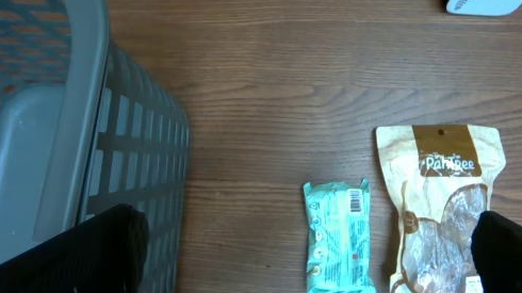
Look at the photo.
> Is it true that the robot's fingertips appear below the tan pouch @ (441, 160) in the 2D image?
Yes.
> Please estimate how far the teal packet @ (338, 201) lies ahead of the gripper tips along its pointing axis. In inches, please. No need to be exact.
9 in.
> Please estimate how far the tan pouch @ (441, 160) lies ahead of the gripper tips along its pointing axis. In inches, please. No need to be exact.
10 in.
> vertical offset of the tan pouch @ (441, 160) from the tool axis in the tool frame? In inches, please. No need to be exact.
6 in down.
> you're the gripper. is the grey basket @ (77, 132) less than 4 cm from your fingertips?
No.
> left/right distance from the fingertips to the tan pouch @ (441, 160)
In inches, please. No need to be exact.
6 in to the right.
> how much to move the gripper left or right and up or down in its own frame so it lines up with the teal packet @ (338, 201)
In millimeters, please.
35 mm to the right / 202 mm down.
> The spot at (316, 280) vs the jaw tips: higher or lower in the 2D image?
Lower.
